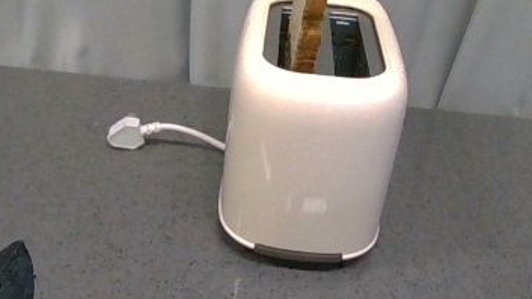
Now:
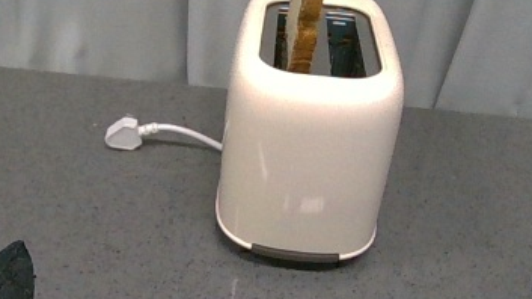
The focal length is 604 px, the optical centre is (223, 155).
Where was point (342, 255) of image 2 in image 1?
[345, 256]
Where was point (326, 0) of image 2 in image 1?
[330, 0]
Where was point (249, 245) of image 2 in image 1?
[252, 245]
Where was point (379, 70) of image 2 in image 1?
[382, 69]
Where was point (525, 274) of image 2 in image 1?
[527, 274]
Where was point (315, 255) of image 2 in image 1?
[318, 255]
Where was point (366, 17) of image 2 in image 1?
[370, 17]
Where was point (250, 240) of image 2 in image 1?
[253, 240]
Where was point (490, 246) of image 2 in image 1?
[493, 247]
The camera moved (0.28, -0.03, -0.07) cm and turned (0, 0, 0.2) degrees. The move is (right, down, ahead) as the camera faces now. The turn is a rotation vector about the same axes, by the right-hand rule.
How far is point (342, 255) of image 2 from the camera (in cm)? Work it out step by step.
In image 1: (345, 256)
Lens distortion: small
With the camera's turn undone = (345, 256) rotated by (0, 0, -0.2) degrees = (345, 256)
Disparity in x = 345 - 342 = 3 px, too small to triangulate
Depth by eye: about 48.0 cm
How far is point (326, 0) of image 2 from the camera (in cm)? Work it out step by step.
In image 1: (330, 0)
Lens distortion: small
With the camera's turn undone = (330, 0) rotated by (0, 0, -0.2) degrees = (329, 0)
Disparity in x = 329 - 326 = 3 px, too small to triangulate
Depth by eye: about 54.9 cm
